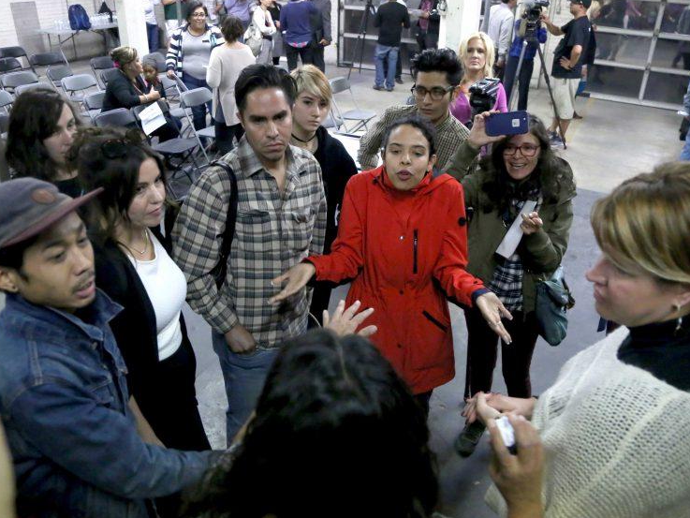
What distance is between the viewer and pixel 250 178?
202cm

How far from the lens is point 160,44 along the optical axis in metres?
11.1

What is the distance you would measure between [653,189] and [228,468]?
101cm

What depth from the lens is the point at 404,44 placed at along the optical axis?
11.5 metres

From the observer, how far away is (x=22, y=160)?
2.58 metres

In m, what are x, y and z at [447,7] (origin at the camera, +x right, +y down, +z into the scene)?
(1.39, -3.40, 7.38)

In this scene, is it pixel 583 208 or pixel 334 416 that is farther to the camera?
pixel 583 208

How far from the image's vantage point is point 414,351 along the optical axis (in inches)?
87.4

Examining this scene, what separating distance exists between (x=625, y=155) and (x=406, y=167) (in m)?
6.23

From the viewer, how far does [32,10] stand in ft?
36.7

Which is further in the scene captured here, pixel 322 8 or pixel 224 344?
pixel 322 8

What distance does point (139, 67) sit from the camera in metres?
5.46

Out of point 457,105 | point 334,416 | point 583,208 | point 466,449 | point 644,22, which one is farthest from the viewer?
point 644,22

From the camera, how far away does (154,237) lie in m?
2.03

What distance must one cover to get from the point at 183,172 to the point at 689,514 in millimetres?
5557

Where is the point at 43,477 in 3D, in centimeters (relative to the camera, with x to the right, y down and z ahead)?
(-69, 50, 125)

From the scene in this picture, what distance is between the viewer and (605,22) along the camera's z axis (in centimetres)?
975

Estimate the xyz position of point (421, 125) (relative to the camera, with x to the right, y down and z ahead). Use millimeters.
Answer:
(311, -541, 2202)

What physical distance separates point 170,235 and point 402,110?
5.49 ft

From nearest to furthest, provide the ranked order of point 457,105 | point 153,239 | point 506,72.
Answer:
point 153,239
point 457,105
point 506,72

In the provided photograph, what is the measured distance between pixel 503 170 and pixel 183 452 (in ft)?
5.76

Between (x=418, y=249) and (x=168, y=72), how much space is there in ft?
19.2

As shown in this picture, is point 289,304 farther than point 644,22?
No
